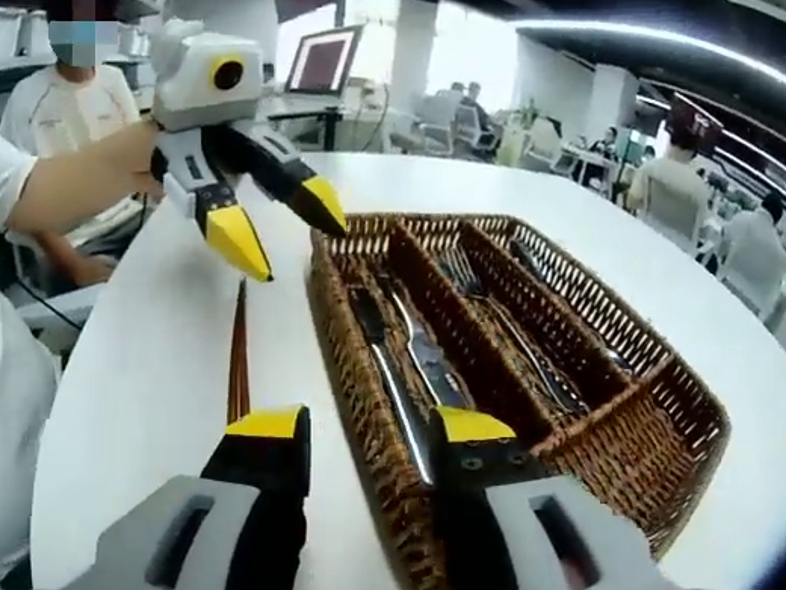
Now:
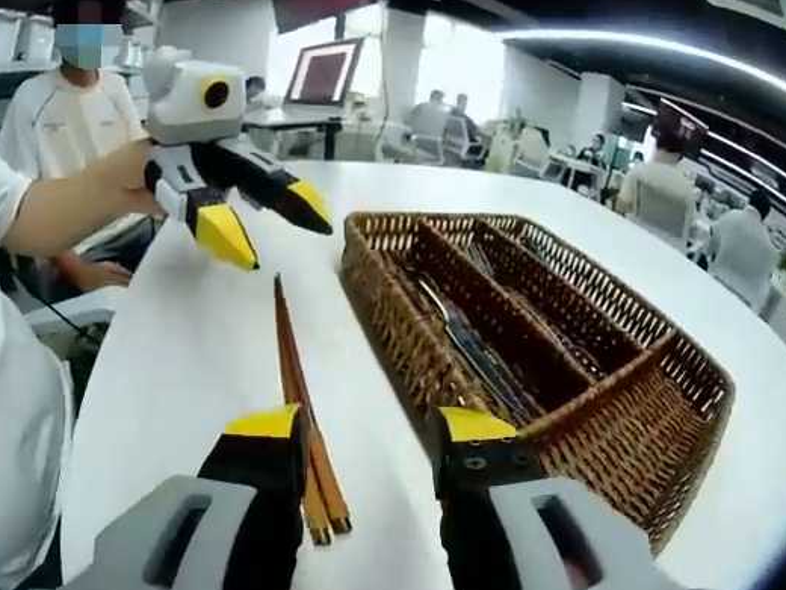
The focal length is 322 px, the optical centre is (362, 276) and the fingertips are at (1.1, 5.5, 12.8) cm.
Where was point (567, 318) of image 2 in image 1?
[551, 336]
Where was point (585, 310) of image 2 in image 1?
[571, 329]
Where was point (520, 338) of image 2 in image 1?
[486, 361]
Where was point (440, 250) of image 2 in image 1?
[415, 256]
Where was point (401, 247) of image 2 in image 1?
[377, 250]
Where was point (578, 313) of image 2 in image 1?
[563, 332]
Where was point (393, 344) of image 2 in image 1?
[343, 361]
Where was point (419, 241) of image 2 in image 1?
[396, 244]
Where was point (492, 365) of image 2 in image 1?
[452, 391]
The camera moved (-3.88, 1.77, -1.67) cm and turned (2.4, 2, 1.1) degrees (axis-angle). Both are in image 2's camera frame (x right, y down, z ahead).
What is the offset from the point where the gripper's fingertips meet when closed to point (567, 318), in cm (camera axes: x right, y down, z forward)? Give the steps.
Match in image 1: (551, 336)
Lens distortion: too large to triangulate
Depth ≈ 24.5 cm
Right of the camera ≈ 18.4 cm
Down from the camera ≈ 3.8 cm
Offset = (right, down, depth) - fingertips = (18.4, 3.8, 24.5) - (1.1, 5.5, 12.8) = (17.3, -1.7, 11.7) cm
Would closing now pinch that exact spot? no
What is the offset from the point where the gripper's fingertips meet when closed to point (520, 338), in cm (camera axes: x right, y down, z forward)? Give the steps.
Match in image 1: (486, 361)
Lens distortion: too large to triangulate
Depth ≈ 20.5 cm
Right of the camera ≈ 11.2 cm
Down from the camera ≈ 4.4 cm
Offset = (right, down, depth) - fingertips = (11.2, 4.4, 20.5) - (1.1, 5.5, 12.8) = (10.1, -1.1, 7.7) cm
Would closing now pinch that exact spot? no
